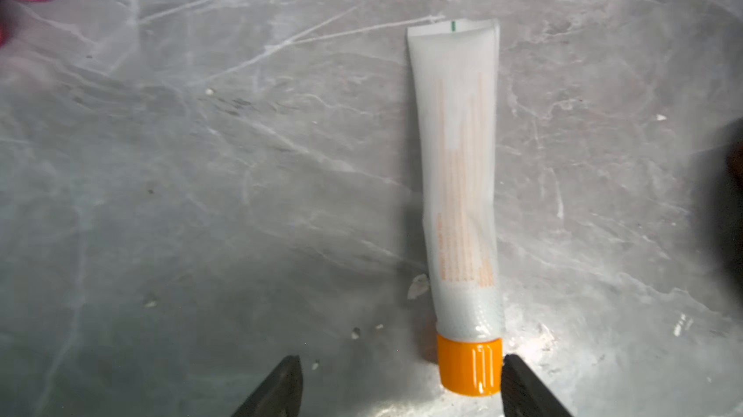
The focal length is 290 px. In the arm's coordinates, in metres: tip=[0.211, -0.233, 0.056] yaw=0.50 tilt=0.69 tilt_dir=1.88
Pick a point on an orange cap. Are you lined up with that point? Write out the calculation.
Orange cap: pixel (469, 362)
Spot straight below the gripper: (394, 336)
Error right in the image: about 0.028 m
Error up in the image: about -0.006 m
Image right, in the arm's axes = (cos(yaw), sin(yaw)) = (cos(0.50), sin(0.50)) = (0.878, 0.479)
Image up, in the arm's axes = (-sin(yaw), cos(yaw)) = (-0.479, 0.878)
Move = error right * image right + error up * image up = 0.028 * (0.878, 0.479) + (-0.006) * (-0.479, 0.878) = (0.027, 0.008) m
Goal = tip + move = (0.211, -0.233) + (0.027, 0.008) = (0.238, -0.225) m
Length of the move = sqrt(0.027^2 + 0.008^2) = 0.028 m
Lined up (within 0.02 m)? 0.028 >= 0.02, so no
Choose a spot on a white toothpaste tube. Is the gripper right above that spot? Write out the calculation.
White toothpaste tube: pixel (448, 85)
Spot straight below the gripper: (394, 336)
Error right in the image: about 0.026 m
Error up in the image: about 0.116 m
Image right, in the arm's axes = (cos(yaw), sin(yaw)) = (cos(0.50), sin(0.50)) = (0.878, 0.479)
Image up, in the arm's axes = (-sin(yaw), cos(yaw)) = (-0.479, 0.878)
Move = error right * image right + error up * image up = 0.026 * (0.878, 0.479) + 0.116 * (-0.479, 0.878) = (-0.033, 0.114) m
Goal = tip + move = (0.211, -0.233) + (-0.033, 0.114) = (0.178, -0.119) m
Length of the move = sqrt((-0.033)^2 + 0.114^2) = 0.119 m
Lined up (within 0.02 m)? 0.119 >= 0.02, so no
